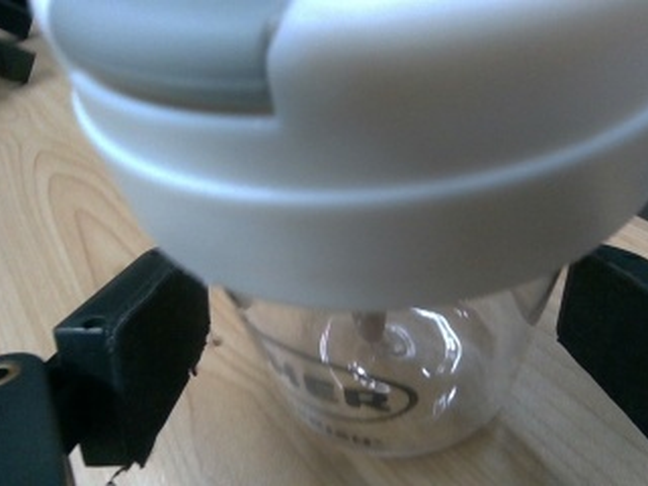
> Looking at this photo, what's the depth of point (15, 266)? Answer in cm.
That's 18.8 cm.
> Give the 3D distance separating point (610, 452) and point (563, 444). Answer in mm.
Around 11 mm.
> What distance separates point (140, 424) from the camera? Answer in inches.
Point (140, 424) sits about 2.7 in away.
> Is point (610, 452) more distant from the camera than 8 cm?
yes
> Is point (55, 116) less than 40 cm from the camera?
yes
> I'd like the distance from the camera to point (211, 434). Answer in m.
It's about 0.128 m away.
